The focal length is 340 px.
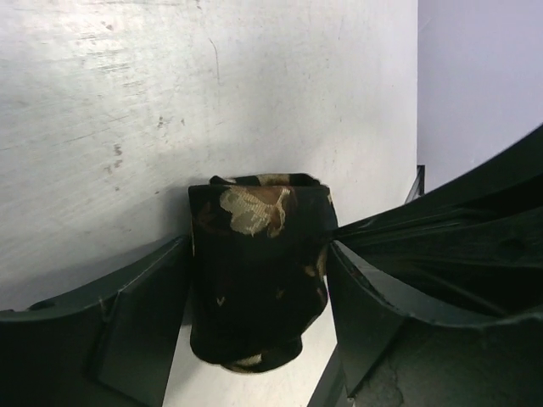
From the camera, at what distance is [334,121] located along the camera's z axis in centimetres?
29.2

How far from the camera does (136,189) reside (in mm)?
129

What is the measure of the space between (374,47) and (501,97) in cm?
38.5

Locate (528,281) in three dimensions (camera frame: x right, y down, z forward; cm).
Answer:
(9.8, 2.8, 12.6)

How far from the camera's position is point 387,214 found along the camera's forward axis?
15.3 cm

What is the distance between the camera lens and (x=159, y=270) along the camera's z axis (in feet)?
0.352

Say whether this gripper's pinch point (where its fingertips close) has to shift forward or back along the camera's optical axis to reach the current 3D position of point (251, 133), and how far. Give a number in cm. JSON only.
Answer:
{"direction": "forward", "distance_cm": 4.0}

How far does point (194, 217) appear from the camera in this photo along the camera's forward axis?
12.8 cm

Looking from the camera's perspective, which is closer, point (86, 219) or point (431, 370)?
point (431, 370)

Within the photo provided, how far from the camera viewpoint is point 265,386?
228 millimetres

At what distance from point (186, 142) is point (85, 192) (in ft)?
0.166

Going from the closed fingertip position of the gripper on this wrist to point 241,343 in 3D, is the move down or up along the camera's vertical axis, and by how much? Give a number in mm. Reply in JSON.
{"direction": "down", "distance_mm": 34}

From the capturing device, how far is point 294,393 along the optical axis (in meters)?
0.271

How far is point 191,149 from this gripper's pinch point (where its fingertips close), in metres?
0.053

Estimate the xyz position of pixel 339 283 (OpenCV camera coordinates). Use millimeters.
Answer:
(25, 27, 120)

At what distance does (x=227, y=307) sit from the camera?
123 millimetres

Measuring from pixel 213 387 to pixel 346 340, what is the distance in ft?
0.346

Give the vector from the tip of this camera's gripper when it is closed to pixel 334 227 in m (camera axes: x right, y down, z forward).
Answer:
(0.037, -0.007, 0.015)

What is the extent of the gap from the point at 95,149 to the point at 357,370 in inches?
4.33

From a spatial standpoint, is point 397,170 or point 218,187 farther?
point 397,170

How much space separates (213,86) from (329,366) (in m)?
0.296

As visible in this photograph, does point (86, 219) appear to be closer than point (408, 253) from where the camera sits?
Yes

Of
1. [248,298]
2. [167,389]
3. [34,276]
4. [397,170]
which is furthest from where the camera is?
[397,170]

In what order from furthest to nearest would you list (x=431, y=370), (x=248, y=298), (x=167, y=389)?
(x=167, y=389)
(x=248, y=298)
(x=431, y=370)

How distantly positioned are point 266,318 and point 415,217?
0.076m

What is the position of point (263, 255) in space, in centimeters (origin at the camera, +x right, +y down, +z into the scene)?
(-0.2, 1.8, 12.5)

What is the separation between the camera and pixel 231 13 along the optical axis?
6.54 inches
